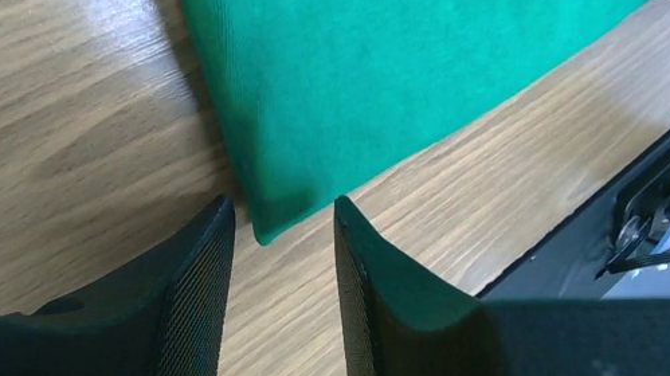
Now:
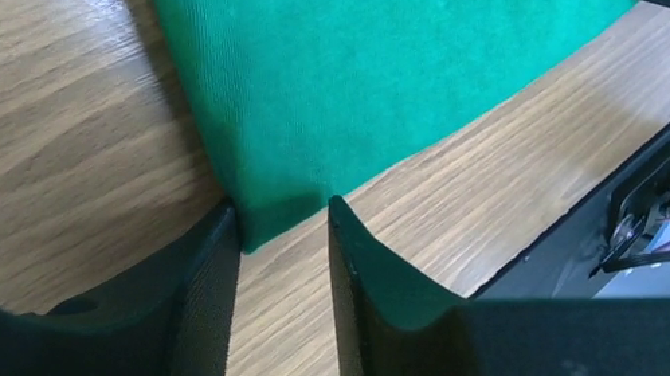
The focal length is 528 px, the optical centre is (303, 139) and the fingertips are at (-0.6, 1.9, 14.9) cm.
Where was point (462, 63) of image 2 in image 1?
[469, 62]
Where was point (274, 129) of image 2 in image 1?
[292, 122]
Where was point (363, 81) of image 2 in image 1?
[376, 78]
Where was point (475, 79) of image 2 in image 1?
[482, 78]
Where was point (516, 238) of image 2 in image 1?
[522, 237]
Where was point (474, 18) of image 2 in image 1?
[481, 19]
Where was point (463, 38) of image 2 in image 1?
[471, 38]
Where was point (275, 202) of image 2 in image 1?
[292, 193]
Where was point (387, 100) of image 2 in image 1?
[398, 96]
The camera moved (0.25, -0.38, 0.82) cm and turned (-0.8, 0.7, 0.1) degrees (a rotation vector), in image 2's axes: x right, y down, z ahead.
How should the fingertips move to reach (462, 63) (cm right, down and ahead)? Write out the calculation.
Match in image 1: (469, 62)
Lens distortion: small
Corrected for the turn = (469, 62) rotated by (0.8, -0.7, -0.1) degrees = (462, 54)
Disparity in y = 54 − 63 = -9 px, too small to triangulate
Estimated depth ≈ 17.5 cm
Right of the camera = (x − centre x) × depth / focal length = (462 − 303) × 17.5 / 528 = 5.3 cm
Down from the camera = (y − centre y) × depth / focal length = (63 − 139) × 17.5 / 528 = -2.5 cm
From the fingertips = (right, down, depth) − fingertips = (5.3, -2.5, 17.5) − (-0.6, 1.9, 14.9) = (5.9, -4.4, 2.6) cm
Would closing now pinch that exact spot? no
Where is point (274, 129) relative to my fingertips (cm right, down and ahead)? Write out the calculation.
Match in image 1: (292, 122)
Lens distortion: small
Corrected for the turn = (292, 122) rotated by (0.8, -0.7, -0.1) degrees = (286, 115)
Disparity in y = 115 − 129 = -14 px
Pixels from centre = 115 − 139 = -24 px
Depth = (focal length × move down − pixels from centre × move ahead) / disparity = (528 × (-0.38) − (-24) × 0.82) / (-14) = (-200.64 − (-19.68)) / (-14) = -180.96 / (-14) = 12.9 cm
Right of the camera = (x − centre x) × depth / focal length = (274 − 303) × 12.9 / 528 = -0.7 cm
Down from the camera = (y − centre y) × depth / focal length = (129 − 139) × 12.9 / 528 = -0.2 cm
From the fingertips = (right, down, depth) − fingertips = (-0.7, -0.2, 12.9) − (-0.6, 1.9, 14.9) = (-0.1, -2.1, -2.0) cm
Would closing now pinch that exact spot? no
